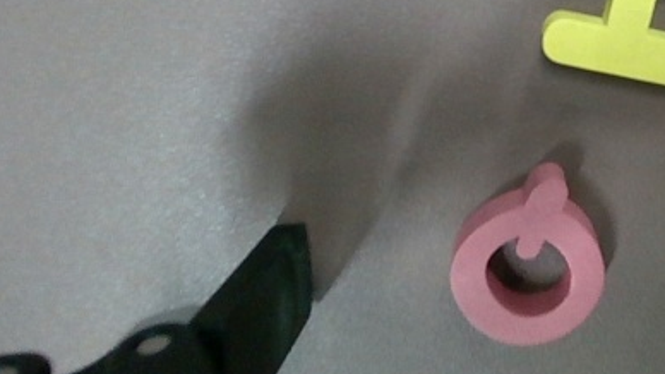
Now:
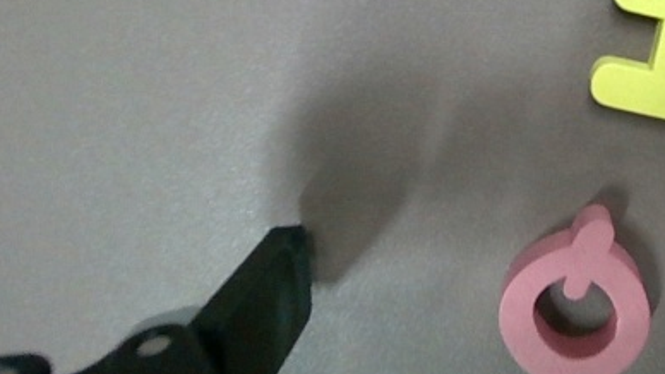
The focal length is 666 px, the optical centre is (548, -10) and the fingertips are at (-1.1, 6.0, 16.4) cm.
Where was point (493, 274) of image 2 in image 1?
[445, 235]
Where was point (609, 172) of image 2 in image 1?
[563, 130]
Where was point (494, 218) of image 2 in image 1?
[446, 180]
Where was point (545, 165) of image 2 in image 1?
[498, 124]
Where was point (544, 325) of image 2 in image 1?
[497, 284]
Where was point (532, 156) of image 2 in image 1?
[483, 116]
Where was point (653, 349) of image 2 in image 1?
[608, 302]
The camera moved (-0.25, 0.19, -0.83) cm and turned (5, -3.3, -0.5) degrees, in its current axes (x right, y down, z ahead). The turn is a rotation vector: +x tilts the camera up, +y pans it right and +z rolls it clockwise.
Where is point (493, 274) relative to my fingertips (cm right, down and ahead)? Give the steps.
In image 1: (445, 235)
Lens distortion: small
Without the rotation = (445, 235) rotated by (-5, 3.3, 0.5) degrees = (478, 300)
Shift in y = 300 - 274 = 26 px
Pixels from centre = 300 - (-10) = 310 px
Depth = (focal length · move down - pixels from centre · move ahead) / shift = (666 · 0.19 - 310 · (-0.83)) / 26 = (126.54 - (-257.3)) / 26 = 383.84 / 26 = 14.8 cm
Right of the camera = (x - centre x) · depth / focal length = (493 - 548) · 14.8 / 666 = -1.2 cm
Down from the camera = (y - centre y) · depth / focal length = (274 - (-10)) · 14.8 / 666 = 6.3 cm
From the fingertips = (right, down, depth) - fingertips = (-1.2, 6.3, 14.8) - (-1.1, 6.0, 16.4) = (-0.1, 0.3, -1.6) cm
Would closing now pinch that exact spot? yes
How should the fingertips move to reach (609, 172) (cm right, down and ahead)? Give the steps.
In image 1: (563, 130)
Lens distortion: small
Without the rotation = (563, 130) rotated by (-5, 3.3, 0.5) degrees = (601, 193)
Shift in y = 193 - 172 = 21 px
Pixels from centre = 193 - (-10) = 203 px
Depth = (focal length · move down - pixels from centre · move ahead) / shift = (666 · 0.19 - 203 · (-0.83)) / 21 = (126.54 - (-168.49)) / 21 = 295.03 / 21 = 14.0 cm
Right of the camera = (x - centre x) · depth / focal length = (609 - 548) · 14.0 / 666 = 1.3 cm
Down from the camera = (y - centre y) · depth / focal length = (172 - (-10)) · 14.0 / 666 = 3.8 cm
From the fingertips = (right, down, depth) - fingertips = (1.3, 3.8, 14.0) - (-1.1, 6.0, 16.4) = (2.4, -2.2, -2.4) cm
Would closing now pinch that exact spot? no
